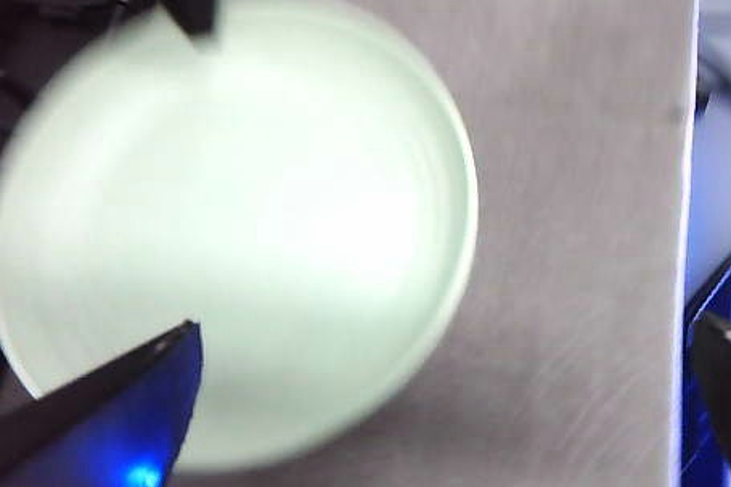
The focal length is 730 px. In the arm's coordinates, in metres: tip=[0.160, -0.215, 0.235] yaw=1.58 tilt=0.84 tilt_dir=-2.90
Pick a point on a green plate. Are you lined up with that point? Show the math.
Green plate: at (264, 184)
Going straight down, the gripper lands at: (580, 463)
Error right in the picture ≈ -0.114 m
Error up in the picture ≈ 0.108 m
Picture right, in the arm's axes = (cos(yaw), sin(yaw)) = (cos(1.58), sin(1.58)) = (-0.009, 1.000)
Picture up, in the arm's axes = (-sin(yaw), cos(yaw)) = (-1.000, -0.009)
Move = error right × picture right + error up × picture up = -0.114 × (-0.009, 1.000) + 0.108 × (-1.000, -0.009) = (-0.107, -0.115) m
New position = tip + move = (0.160, -0.215) + (-0.107, -0.115) = (0.053, -0.330) m
Length of the move = √((-0.107)² + (-0.115)²) = 0.157 m
Lined up (within 0.02 m)? 0.157 ≥ 0.02, so no
